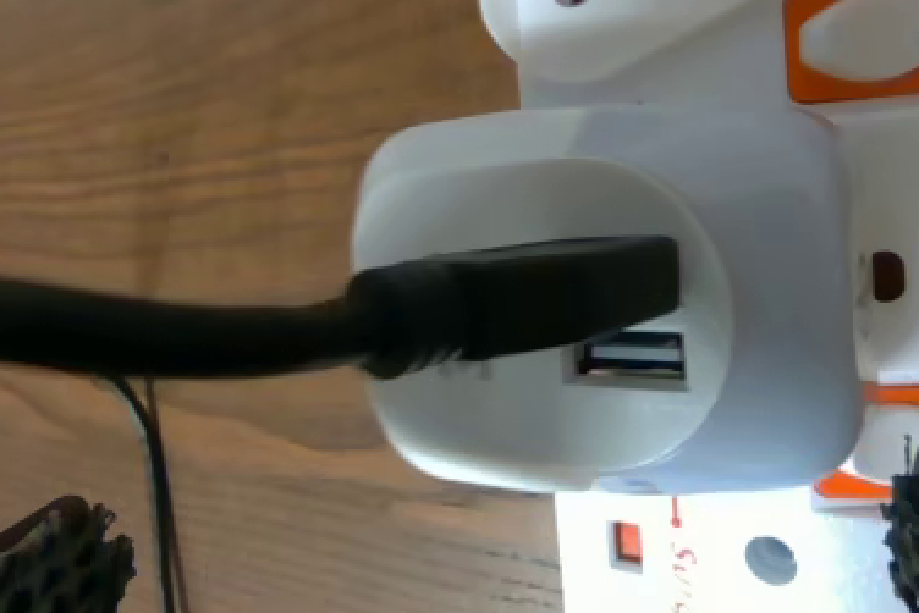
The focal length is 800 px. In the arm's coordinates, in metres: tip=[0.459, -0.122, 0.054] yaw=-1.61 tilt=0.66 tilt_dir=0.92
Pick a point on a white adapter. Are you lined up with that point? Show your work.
White adapter: pixel (707, 401)
Going straight down, the gripper lands at: (503, 520)
Offset right in the image ≈ 0.026 m
Offset up in the image ≈ 0.020 m
Image right, in the arm's axes = (cos(yaw), sin(yaw)) = (cos(-1.61), sin(-1.61)) = (-0.039, -0.999)
Image up, in the arm's axes = (-sin(yaw), cos(yaw)) = (0.999, -0.039)
Move = offset right × image right + offset up × image up = 0.026 × (-0.039, -0.999) + 0.020 × (0.999, -0.039) = (0.019, -0.027) m
New position = tip + move = (0.459, -0.122) + (0.019, -0.027) = (0.478, -0.149) m
Distance to move = √(0.019² + (-0.027)²) = 0.033 m
Lined up (within 0.02 m)? 0.033 ≥ 0.02, so no
